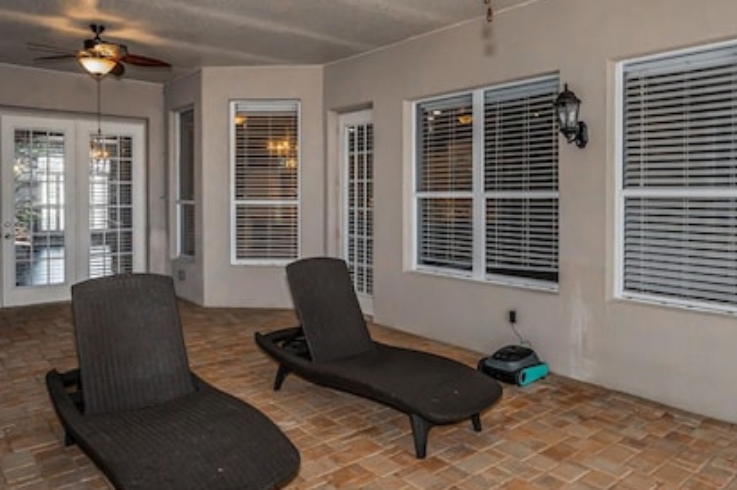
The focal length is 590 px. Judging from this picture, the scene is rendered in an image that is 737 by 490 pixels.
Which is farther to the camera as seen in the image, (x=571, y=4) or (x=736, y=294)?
(x=571, y=4)

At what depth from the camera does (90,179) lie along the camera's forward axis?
825 cm

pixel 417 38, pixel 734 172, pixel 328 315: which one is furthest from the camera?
pixel 417 38

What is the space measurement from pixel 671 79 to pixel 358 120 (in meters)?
3.79

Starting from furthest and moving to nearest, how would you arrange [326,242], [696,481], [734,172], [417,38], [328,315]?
[326,242] > [417,38] > [328,315] > [734,172] > [696,481]

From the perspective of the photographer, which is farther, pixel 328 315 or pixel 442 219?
pixel 442 219

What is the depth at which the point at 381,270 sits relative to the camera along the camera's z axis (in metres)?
6.63

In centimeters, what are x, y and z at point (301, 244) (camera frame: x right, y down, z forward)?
(-84, -2, 755)

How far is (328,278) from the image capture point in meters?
4.62

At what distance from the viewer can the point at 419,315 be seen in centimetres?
618

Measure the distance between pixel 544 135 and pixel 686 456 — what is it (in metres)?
2.70

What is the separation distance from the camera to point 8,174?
25.0ft

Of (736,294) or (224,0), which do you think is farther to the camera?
(224,0)

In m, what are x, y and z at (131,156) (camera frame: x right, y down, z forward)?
(-3.36, -1.27, 8.56)

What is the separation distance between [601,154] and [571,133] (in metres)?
0.28

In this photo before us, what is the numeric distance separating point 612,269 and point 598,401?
100 cm

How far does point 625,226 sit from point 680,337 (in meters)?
0.91

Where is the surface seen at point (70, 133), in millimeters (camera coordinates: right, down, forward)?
(-3948, -1497, 8050)

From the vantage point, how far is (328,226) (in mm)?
7434

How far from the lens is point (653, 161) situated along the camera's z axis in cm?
419

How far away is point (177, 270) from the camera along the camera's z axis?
842 cm

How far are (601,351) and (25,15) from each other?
5.69 metres

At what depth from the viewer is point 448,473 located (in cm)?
318
